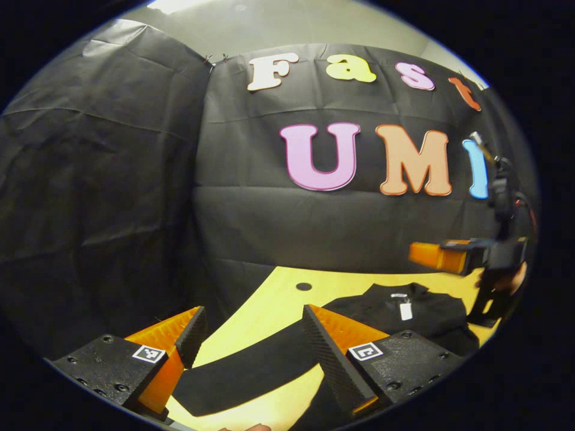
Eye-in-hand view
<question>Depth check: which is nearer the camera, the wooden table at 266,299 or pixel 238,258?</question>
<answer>The wooden table at 266,299.</answer>
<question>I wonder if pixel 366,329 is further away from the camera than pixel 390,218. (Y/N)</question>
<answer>N.</answer>
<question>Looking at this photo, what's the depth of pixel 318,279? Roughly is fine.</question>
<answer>Roughly 0.61 meters.</answer>
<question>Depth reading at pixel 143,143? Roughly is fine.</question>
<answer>Roughly 0.42 meters.</answer>
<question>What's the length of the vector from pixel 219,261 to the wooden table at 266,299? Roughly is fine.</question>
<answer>Roughly 0.41 meters.</answer>
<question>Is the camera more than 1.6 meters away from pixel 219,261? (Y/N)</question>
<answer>N.</answer>
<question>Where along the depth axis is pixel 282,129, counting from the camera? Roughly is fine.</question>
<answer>Roughly 0.68 meters.</answer>
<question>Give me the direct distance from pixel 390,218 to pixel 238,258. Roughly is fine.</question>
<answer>Roughly 0.64 meters.</answer>
